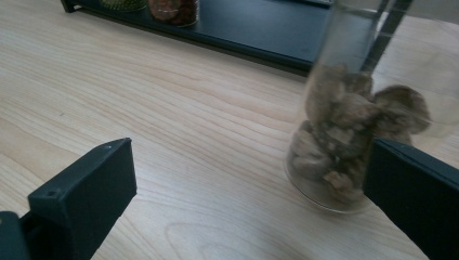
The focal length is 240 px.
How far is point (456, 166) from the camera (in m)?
0.16
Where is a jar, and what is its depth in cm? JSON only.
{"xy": [175, 13], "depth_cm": 27.7}
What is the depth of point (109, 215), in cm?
7.3
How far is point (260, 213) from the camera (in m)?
0.13
